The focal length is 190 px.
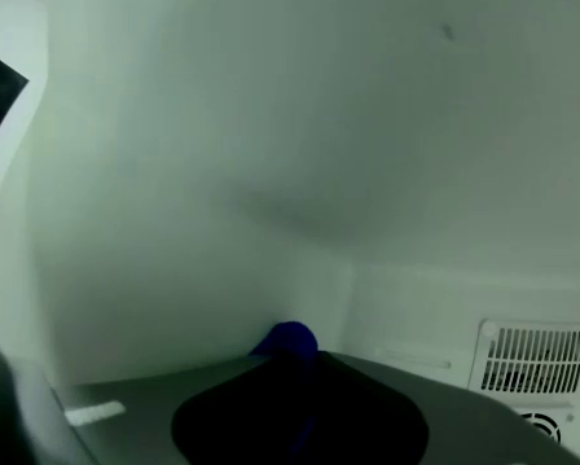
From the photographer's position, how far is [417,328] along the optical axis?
0.119 m

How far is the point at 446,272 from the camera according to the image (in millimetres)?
119

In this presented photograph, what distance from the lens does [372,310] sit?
0.144 metres

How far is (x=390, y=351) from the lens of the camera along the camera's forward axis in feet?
0.405

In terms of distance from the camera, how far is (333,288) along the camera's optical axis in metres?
0.156

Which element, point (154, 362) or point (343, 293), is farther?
point (343, 293)

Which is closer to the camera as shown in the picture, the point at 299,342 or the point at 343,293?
the point at 299,342

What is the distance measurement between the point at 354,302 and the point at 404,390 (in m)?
0.107

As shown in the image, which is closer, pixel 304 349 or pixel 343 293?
pixel 304 349

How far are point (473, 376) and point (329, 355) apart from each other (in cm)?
11.4

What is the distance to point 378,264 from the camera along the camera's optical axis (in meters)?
0.150

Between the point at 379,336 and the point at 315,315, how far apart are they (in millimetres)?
57

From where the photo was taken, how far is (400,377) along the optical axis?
0.060 m

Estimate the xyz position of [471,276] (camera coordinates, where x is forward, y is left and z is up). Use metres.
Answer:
(0.106, -0.133, -0.029)

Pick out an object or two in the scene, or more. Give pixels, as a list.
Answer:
- dark blue cloth (285, 341)

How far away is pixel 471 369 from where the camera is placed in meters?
0.084

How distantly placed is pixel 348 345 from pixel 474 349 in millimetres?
99

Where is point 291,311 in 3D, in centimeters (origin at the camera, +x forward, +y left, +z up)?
(11.8, -0.1, -5.0)
